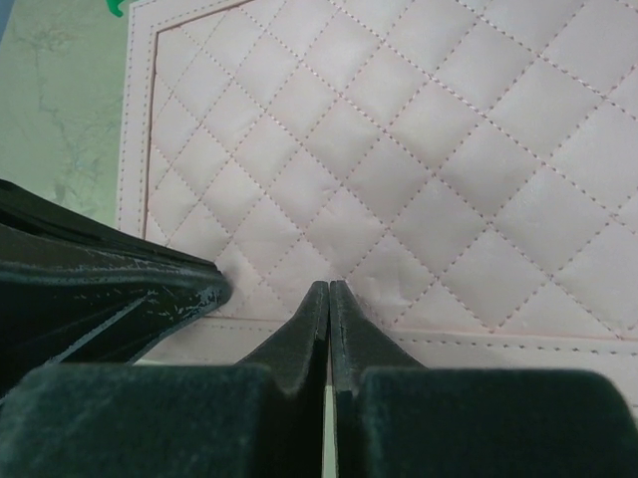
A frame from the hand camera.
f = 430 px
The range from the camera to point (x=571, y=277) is 12 centimetres.
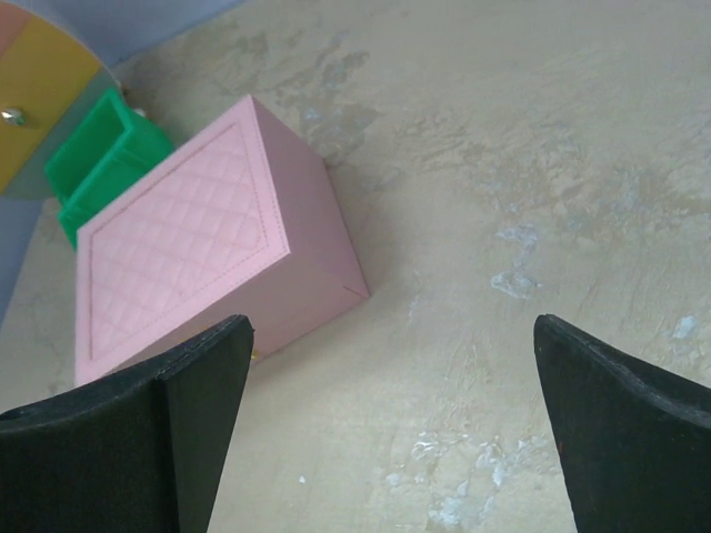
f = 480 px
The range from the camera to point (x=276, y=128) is 42 centimetres.
